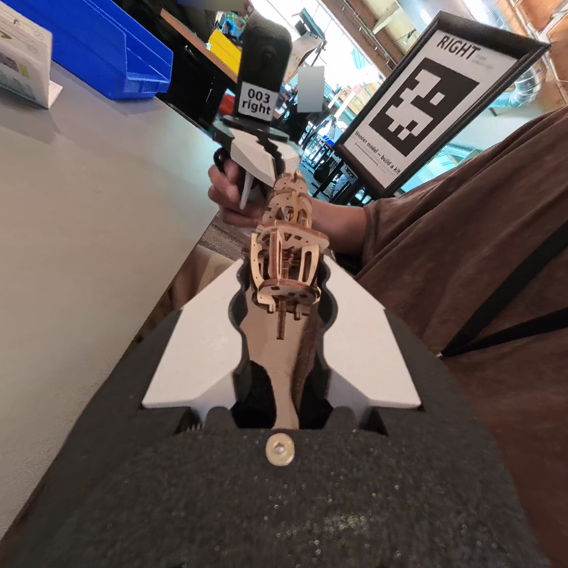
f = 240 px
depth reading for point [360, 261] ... 46 cm
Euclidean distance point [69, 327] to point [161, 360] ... 13 cm
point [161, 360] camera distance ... 7 cm
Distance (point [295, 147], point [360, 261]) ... 27 cm
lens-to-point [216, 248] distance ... 148 cm
